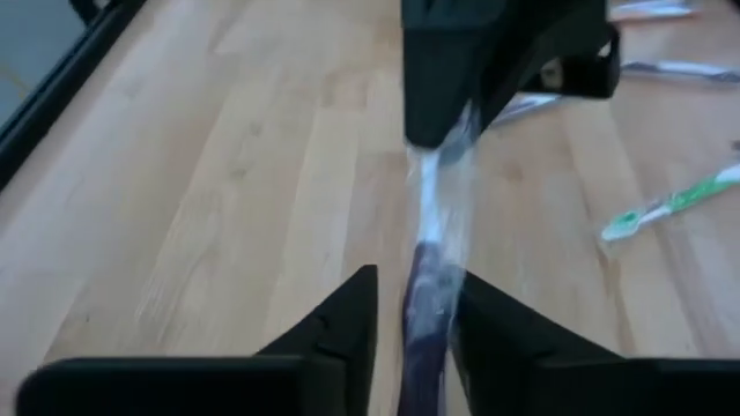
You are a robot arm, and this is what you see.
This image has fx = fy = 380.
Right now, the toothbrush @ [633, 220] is 10 in from the gripper tips.
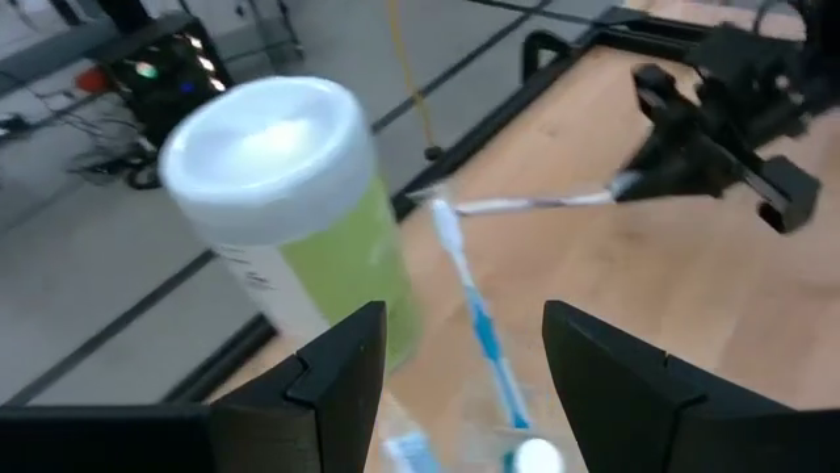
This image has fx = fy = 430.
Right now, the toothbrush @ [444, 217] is 6 in from the gripper tips.
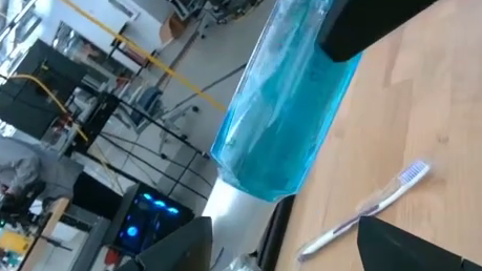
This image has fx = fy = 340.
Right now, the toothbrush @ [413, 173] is 11 in from the gripper tips.
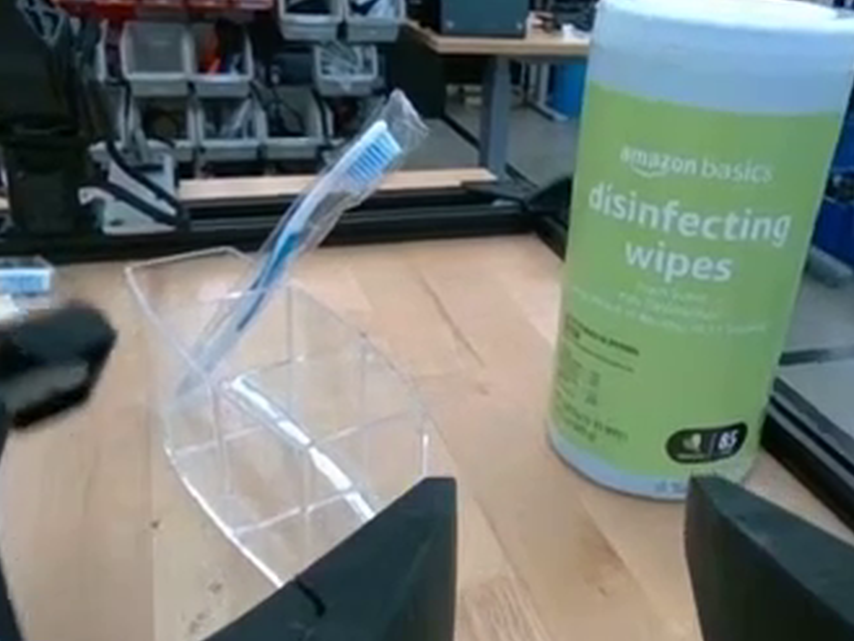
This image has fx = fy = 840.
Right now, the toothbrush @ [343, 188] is 11 in from the gripper tips.
